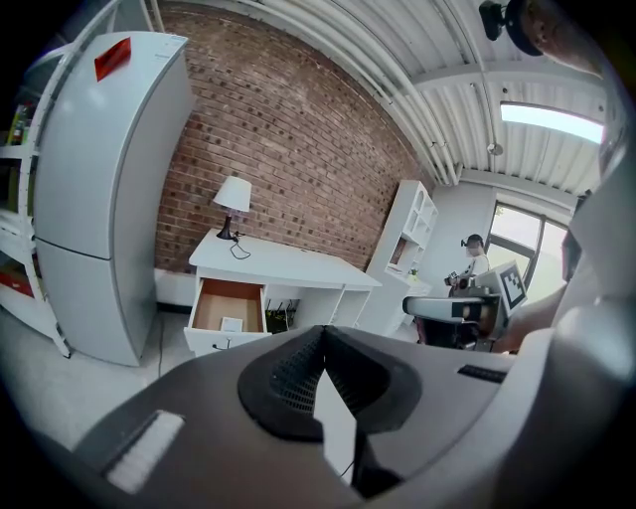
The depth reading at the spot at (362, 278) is 1127 mm.
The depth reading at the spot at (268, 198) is 1083 mm.
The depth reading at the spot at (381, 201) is 1745 mm.
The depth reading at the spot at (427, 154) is 1765 mm.
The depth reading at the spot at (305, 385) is 76 mm.
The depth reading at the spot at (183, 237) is 838 mm.
